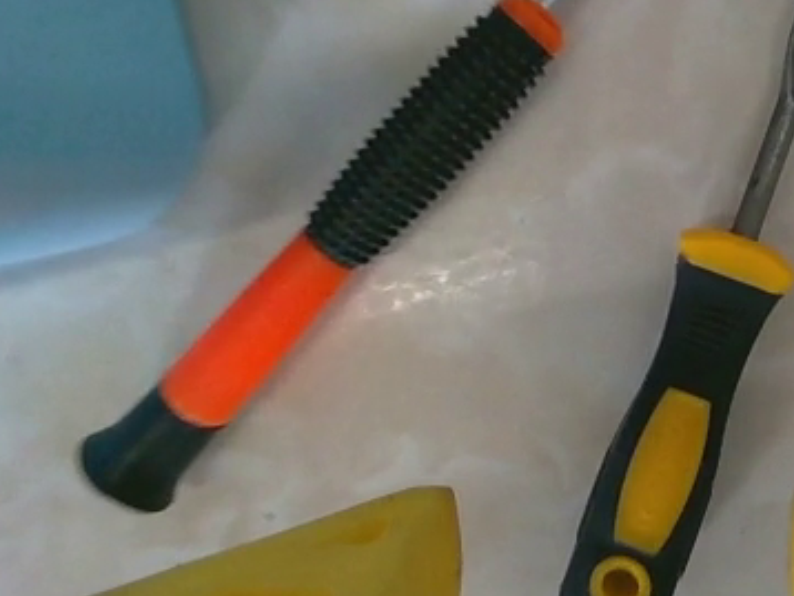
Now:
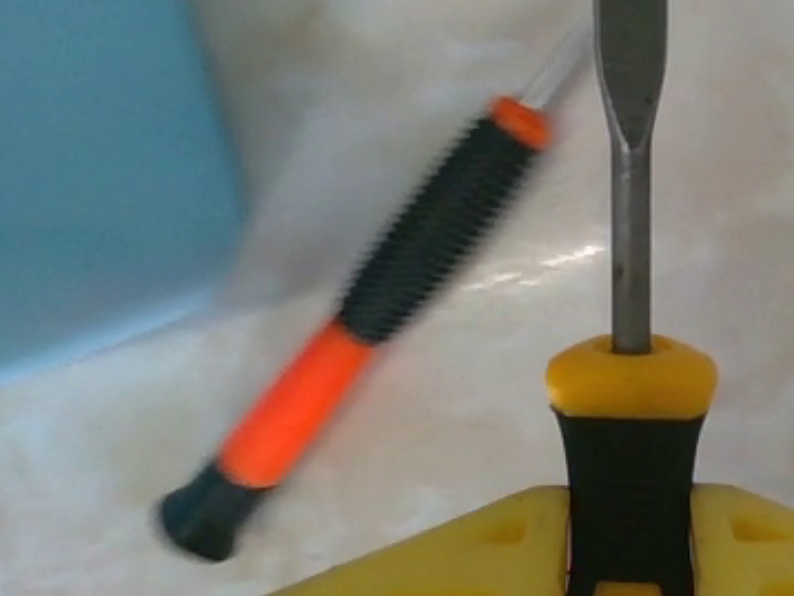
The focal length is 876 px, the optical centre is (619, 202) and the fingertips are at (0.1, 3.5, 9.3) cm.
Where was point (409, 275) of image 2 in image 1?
[398, 186]
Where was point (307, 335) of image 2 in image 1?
[270, 261]
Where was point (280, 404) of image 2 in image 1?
[237, 331]
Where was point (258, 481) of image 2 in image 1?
[206, 419]
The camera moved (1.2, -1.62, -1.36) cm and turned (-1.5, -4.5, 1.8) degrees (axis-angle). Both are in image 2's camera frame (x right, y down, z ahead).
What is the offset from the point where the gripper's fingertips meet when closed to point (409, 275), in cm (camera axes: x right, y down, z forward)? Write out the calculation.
Match in image 1: (398, 186)
Lens distortion: small
Without the rotation = (398, 186) rotated by (1.5, 4.5, -1.8) degrees = (469, 169)
Parallax in y = 169 - 275 = -106 px
Pixels from centre = 169 - 202 = -33 px
Depth = (focal length * move down - pixels from centre * move ahead) / parallax = (876 * (-1.62) - (-33) * (-1.36)) / (-106) = (-1419.12 - 44.88) / (-106) = -1464 / (-106) = 13.8 cm
Right of the camera = (x - centre x) * depth / focal length = (409 - 619) * 13.8 / 876 = -3.3 cm
Down from the camera = (y - centre y) * depth / focal length = (275 - 202) * 13.8 / 876 = 1.2 cm
From the fingertips = (right, down, depth) - fingertips = (-3.3, 1.2, 13.8) - (0.1, 3.5, 9.3) = (-3.4, -2.3, 4.5) cm
Would the fingertips close on that exact spot? no
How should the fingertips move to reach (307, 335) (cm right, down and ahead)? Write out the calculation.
Match in image 1: (270, 261)
Lens distortion: small
Without the rotation = (270, 261) rotated by (1.5, 4.5, -1.8) degrees = (350, 246)
Parallax in y = 246 - 335 = -89 px
Pixels from centre = 246 - 202 = 44 px
Depth = (focal length * move down - pixels from centre * move ahead) / parallax = (876 * (-1.62) - 44 * (-1.36)) / (-89) = (-1419.12 - (-59.84)) / (-89) = -1359.28 / (-89) = 15.3 cm
Right of the camera = (x - centre x) * depth / focal length = (307 - 619) * 15.3 / 876 = -5.4 cm
Down from the camera = (y - centre y) * depth / focal length = (335 - 202) * 15.3 / 876 = 2.3 cm
From the fingertips = (right, down, depth) - fingertips = (-5.4, 2.3, 15.3) - (0.1, 3.5, 9.3) = (-5.5, -1.2, 6.0) cm
Would the fingertips close on that exact spot? no
